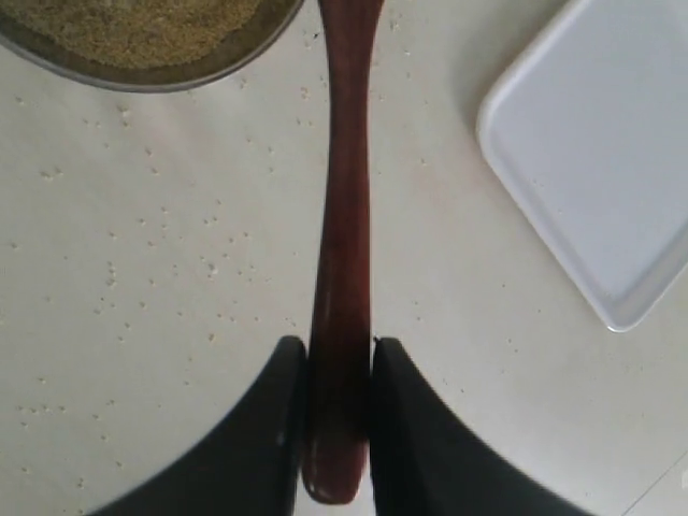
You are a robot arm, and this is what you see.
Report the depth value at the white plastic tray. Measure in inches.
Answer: Approximately 14.7 in
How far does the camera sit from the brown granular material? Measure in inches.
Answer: Approximately 8.1 in
